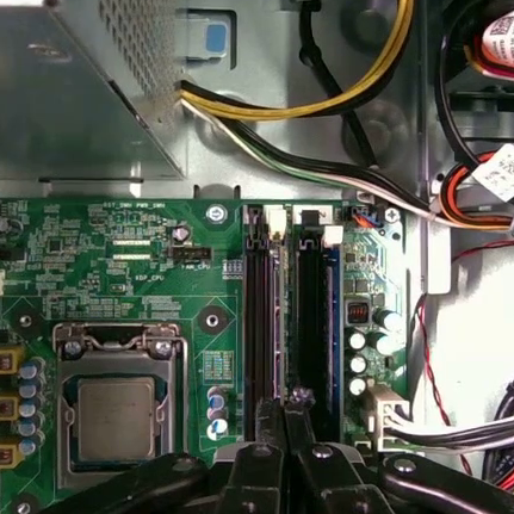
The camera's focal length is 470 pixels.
Input: In this picture, how far from the camera is the square metal processor mount at (117, 412), in centimeters? Round it. Say it as you would aloud.
Output: Nineteen centimetres.
Input: Give me the width of the square metal processor mount at (117, 412), please. Answer in centimeters. Round it. Say it as you would aloud.
Output: Three centimetres.
